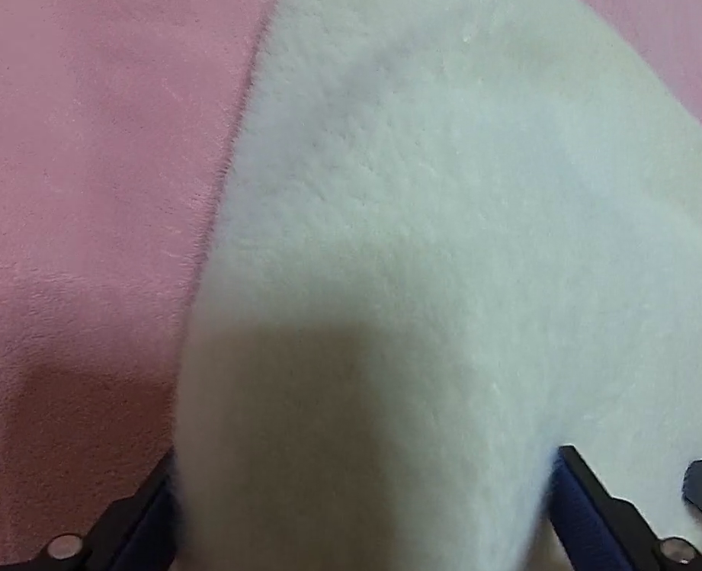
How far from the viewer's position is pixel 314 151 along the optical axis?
0.398 feet

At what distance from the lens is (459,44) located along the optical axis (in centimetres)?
14.0

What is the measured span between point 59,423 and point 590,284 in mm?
171

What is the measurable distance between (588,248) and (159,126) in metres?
0.144

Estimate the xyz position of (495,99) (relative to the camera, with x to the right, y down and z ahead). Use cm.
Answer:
(4.6, -6.1, 14.0)

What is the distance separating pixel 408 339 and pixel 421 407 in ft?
0.056

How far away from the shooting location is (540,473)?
0.116 m

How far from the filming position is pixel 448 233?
0.124 metres

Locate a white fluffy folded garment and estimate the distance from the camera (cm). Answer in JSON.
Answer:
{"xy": [484, 190], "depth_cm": 13.0}

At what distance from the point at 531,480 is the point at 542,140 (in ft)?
0.356

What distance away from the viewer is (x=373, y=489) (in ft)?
0.340

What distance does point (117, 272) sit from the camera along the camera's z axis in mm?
126

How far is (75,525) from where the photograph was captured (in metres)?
0.111

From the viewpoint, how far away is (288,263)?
0.115 metres

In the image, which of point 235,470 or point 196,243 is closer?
point 235,470

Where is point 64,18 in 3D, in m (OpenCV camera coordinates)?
(-0.100, -0.095, 0.121)
